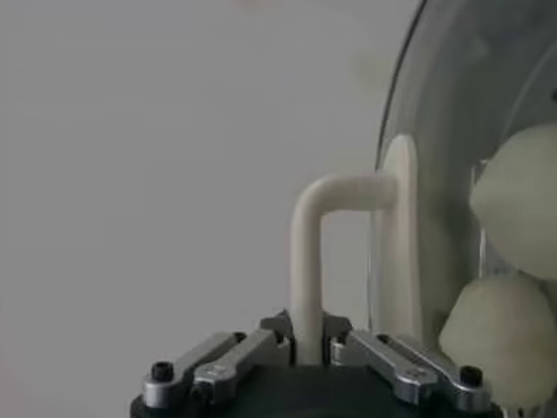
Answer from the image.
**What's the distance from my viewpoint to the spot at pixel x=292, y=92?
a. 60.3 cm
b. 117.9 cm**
a. 60.3 cm

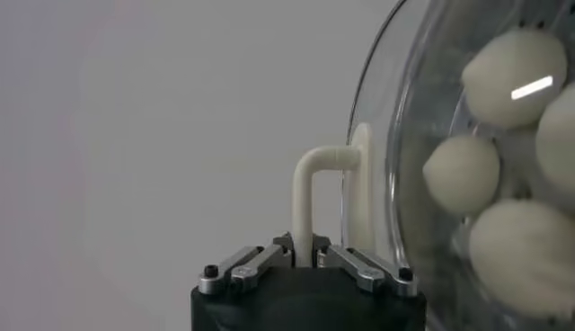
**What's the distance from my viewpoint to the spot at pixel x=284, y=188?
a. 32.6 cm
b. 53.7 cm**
b. 53.7 cm

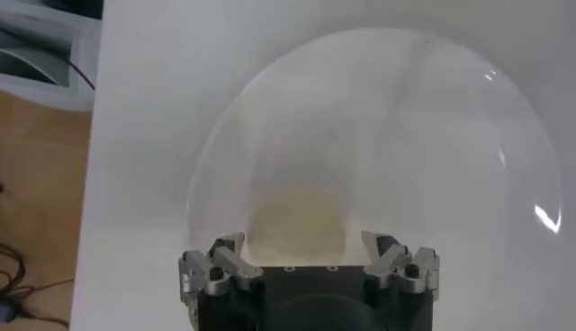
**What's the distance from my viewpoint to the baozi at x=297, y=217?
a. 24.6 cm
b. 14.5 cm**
a. 24.6 cm

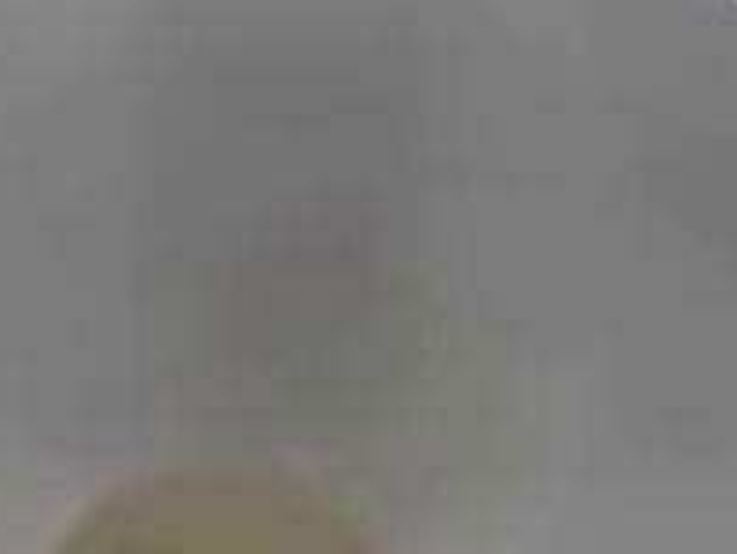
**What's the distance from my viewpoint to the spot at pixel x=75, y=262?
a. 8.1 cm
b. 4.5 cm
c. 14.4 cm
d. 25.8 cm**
d. 25.8 cm

